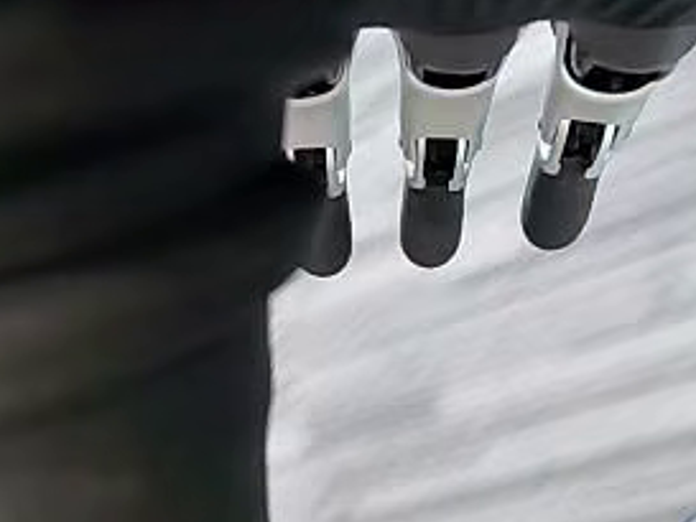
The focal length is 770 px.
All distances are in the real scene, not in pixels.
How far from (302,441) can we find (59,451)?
585mm

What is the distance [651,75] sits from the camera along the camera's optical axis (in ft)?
0.45

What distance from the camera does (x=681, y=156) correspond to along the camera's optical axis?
1.766 ft

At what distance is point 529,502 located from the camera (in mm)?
545

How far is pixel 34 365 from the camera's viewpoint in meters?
0.06

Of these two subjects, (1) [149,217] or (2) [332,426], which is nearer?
(1) [149,217]

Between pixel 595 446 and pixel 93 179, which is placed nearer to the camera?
pixel 93 179

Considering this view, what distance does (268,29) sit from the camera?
0.06 metres

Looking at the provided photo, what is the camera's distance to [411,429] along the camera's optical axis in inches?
23.16

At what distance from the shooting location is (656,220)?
0.54 meters

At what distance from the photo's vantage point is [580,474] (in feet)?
1.75

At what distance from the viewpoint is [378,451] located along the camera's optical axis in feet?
1.96

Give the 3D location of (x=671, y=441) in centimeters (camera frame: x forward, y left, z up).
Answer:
(51.3, -22.2, -12.4)

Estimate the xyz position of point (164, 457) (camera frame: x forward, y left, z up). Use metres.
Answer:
(0.062, 0.015, -0.016)

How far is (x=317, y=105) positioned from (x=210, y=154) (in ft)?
0.27

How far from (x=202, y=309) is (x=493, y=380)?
52.6cm

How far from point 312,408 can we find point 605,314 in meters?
0.24

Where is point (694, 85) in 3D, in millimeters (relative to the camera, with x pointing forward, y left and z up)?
(542, -243, 122)

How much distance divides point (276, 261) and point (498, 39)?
0.08 m

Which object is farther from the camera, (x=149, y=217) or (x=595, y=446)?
(x=595, y=446)

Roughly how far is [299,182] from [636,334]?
1.682 feet
